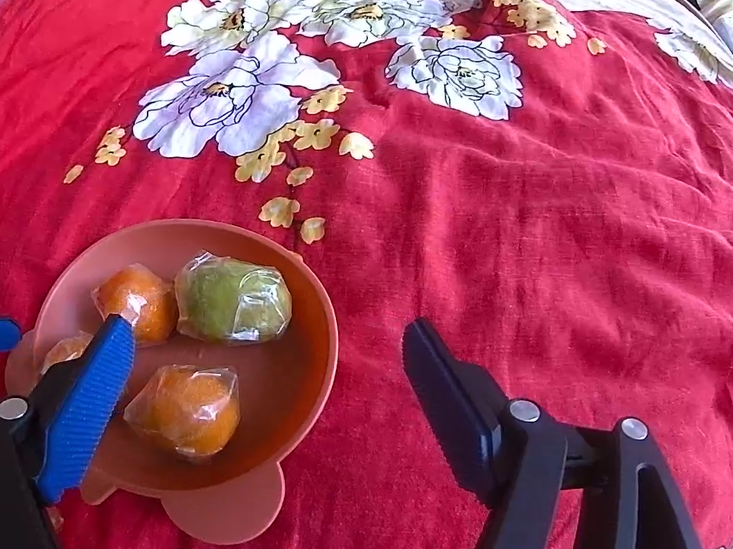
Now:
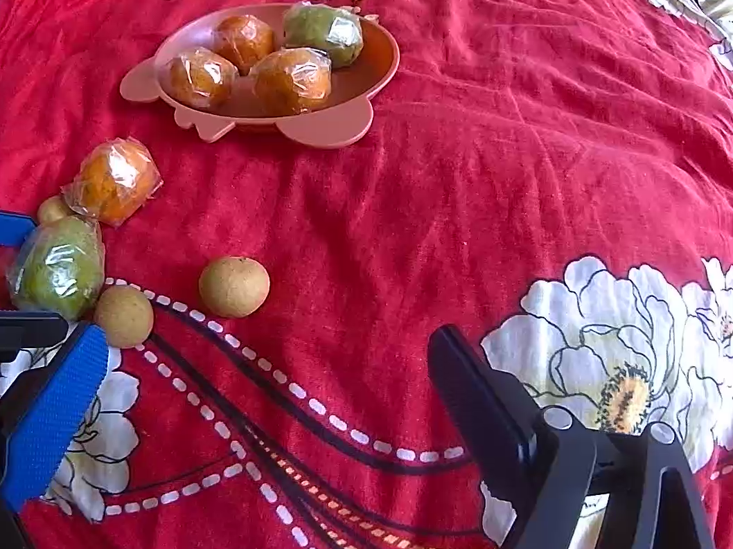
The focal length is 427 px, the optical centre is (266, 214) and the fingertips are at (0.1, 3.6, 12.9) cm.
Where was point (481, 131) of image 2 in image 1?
[440, 499]
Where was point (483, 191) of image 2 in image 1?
out of view
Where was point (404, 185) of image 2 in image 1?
out of view
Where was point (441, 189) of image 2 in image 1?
out of view
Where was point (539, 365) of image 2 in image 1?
out of view
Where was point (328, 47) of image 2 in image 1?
[232, 347]
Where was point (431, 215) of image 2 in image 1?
out of view
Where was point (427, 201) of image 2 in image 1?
out of view
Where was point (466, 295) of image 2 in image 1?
out of view
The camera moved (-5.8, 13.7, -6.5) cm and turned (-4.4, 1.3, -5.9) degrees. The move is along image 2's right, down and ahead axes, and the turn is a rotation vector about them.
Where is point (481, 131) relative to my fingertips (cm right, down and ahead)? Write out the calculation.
Match in image 1: (440, 499)
Lens distortion: too large to triangulate
Estimated depth ≈ 18.9 cm
Right of the camera ≈ 10.6 cm
Down from the camera ≈ -4.1 cm
From the fingertips = (right, down, depth) − fingertips = (10.6, -4.1, 18.9) − (0.1, 3.6, 12.9) = (10.5, -7.7, 6.0) cm
Between the fingers? no
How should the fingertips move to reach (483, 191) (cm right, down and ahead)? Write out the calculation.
Match in image 1: out of view, so can't triangulate
Estimated depth ≈ 16.7 cm
Right of the camera ≈ 9.4 cm
Down from the camera ≈ -1.0 cm
From the fingertips = (right, down, depth) − fingertips = (9.4, -1.0, 16.7) − (0.1, 3.6, 12.9) = (9.3, -4.6, 3.8) cm
Between the fingers? no
